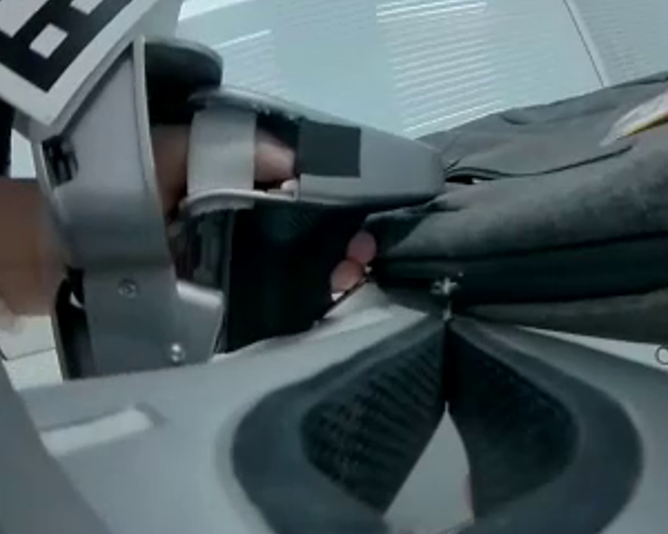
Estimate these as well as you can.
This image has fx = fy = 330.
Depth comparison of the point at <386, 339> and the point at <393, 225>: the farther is the point at <393, 225>.
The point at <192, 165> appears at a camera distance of 4 inches.
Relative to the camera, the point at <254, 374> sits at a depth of 3 inches.
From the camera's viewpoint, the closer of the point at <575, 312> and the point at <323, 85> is the point at <575, 312>.
